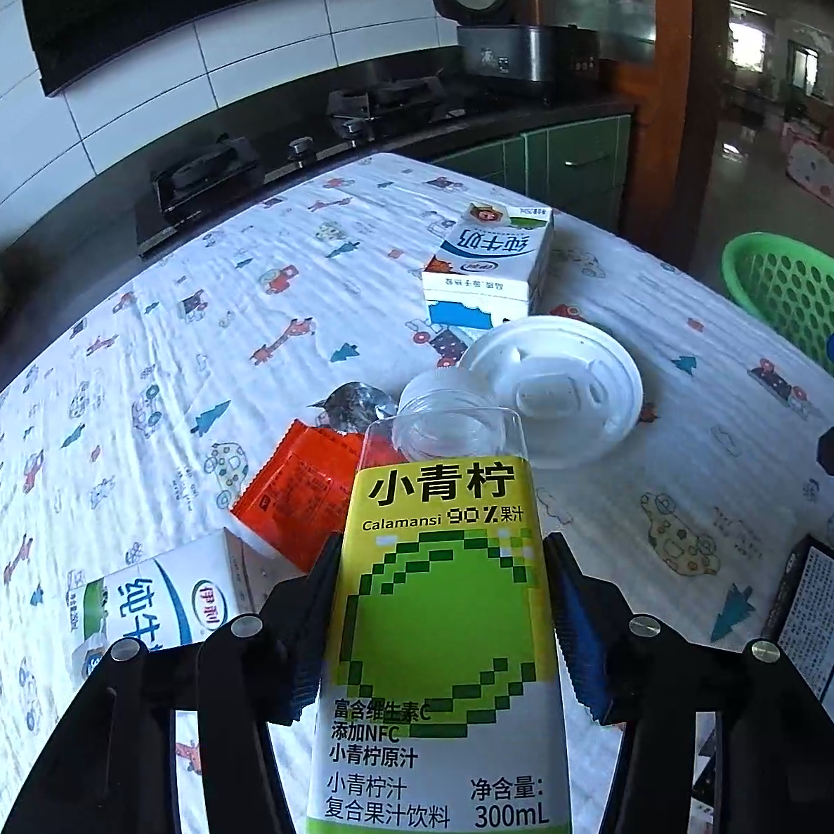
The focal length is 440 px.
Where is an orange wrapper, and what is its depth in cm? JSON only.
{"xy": [296, 490], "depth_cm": 18.2}
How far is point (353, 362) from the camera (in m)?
0.260
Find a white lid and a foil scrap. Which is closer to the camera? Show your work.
White lid: pixel (556, 392), depth ≈ 22.9 cm
Foil scrap: pixel (353, 402), depth ≈ 20.8 cm
Comparison: 20.8 < 22.9
Answer: foil scrap
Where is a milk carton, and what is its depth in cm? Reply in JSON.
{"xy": [493, 258], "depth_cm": 24.7}
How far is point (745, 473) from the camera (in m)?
0.187
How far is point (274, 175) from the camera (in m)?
0.565
